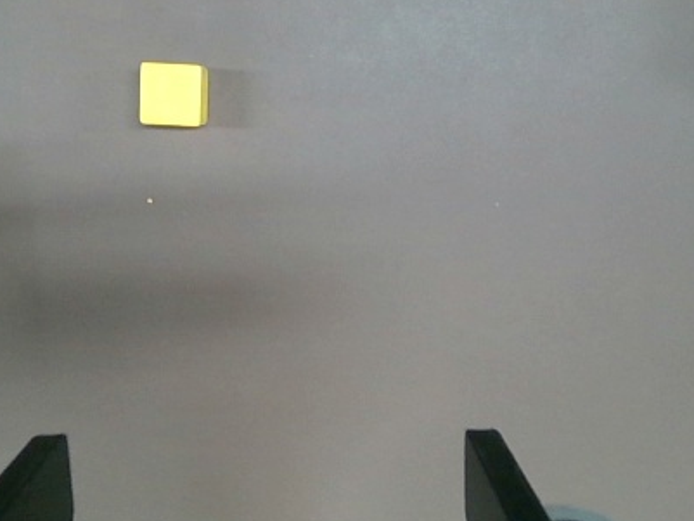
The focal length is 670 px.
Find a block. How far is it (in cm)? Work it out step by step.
Pixel: (172, 94)
Opposite edges: (139, 95), (208, 95)
Size in pixels = 208 - 139 = 69 px
Actual size ≈ 5.6 cm
Distance from the camera = focal length × actual size / size in pixels = 670 × 5.6 / 69 = 54.4 cm
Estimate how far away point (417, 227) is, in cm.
60.0
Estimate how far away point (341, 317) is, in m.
0.614
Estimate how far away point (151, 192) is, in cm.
60.0
